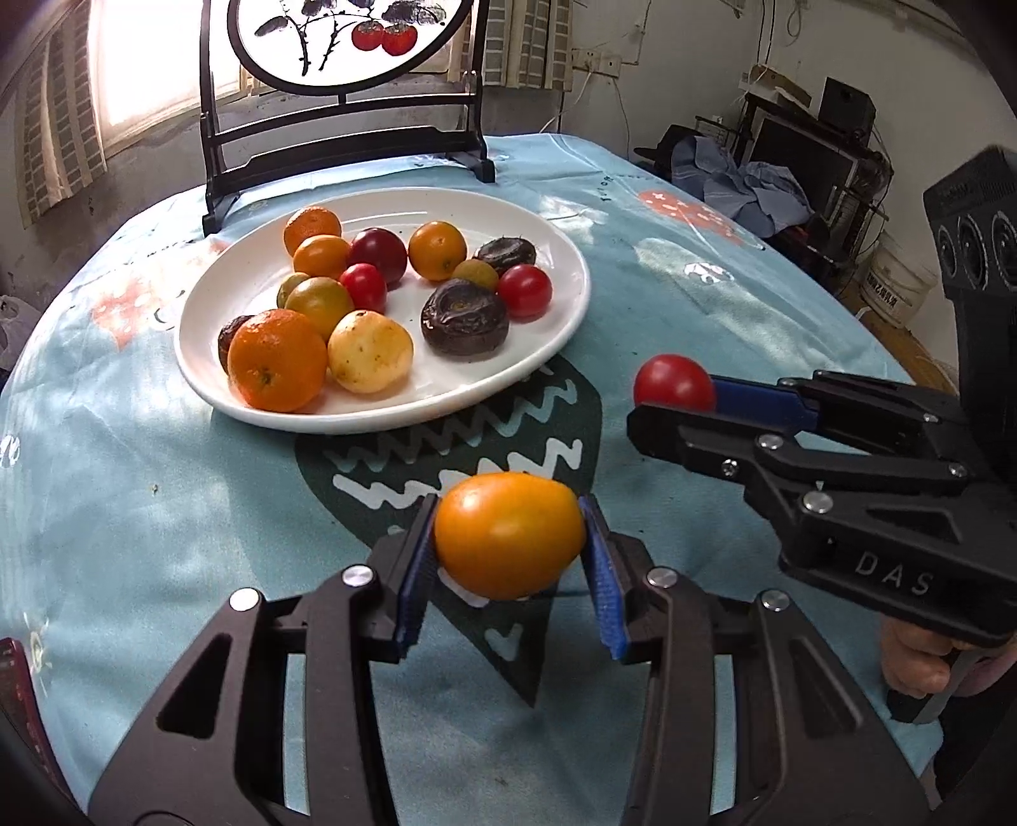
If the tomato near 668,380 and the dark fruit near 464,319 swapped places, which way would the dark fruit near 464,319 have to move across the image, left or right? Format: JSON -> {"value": "right"}
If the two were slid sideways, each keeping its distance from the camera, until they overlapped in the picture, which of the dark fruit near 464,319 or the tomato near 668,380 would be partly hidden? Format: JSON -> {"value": "the dark fruit"}
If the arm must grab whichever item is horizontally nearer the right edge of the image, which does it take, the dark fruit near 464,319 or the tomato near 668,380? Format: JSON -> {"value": "the tomato"}
